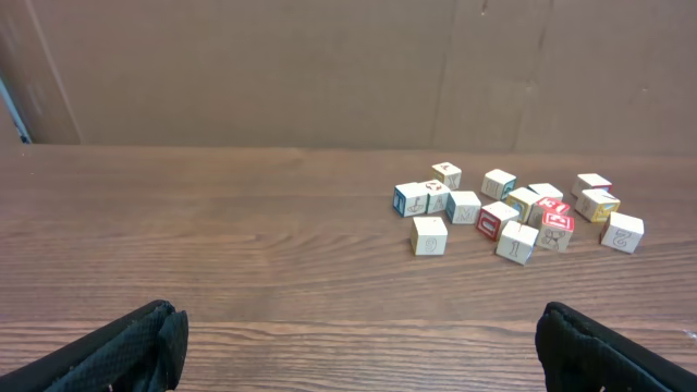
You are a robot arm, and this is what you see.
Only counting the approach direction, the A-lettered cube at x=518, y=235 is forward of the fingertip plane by 23.4 centimeters.
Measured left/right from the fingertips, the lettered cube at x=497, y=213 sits 16.2 centimeters right.
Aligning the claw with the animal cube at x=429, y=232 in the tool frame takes 8.1 centimeters right and 11.9 centimeters down.
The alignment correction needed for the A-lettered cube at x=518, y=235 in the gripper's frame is 17.2 centimeters right and 12.1 centimeters down.
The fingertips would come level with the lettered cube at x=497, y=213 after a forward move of 27.1 centimeters.
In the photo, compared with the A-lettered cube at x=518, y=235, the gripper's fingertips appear lower.
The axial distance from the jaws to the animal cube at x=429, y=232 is 23.7 centimeters.
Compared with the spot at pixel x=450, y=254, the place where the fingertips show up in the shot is lower.
